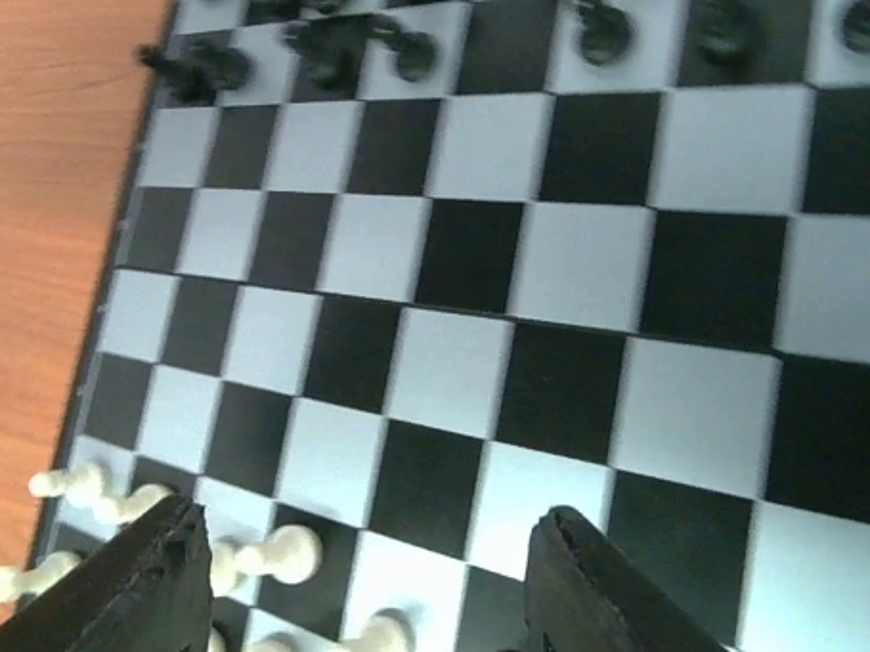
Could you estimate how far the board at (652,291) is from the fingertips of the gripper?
11.5 cm
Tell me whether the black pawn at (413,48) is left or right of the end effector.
right
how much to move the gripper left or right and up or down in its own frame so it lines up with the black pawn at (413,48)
1.1 cm right; 3.0 cm up
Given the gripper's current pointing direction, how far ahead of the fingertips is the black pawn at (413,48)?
16.2 cm
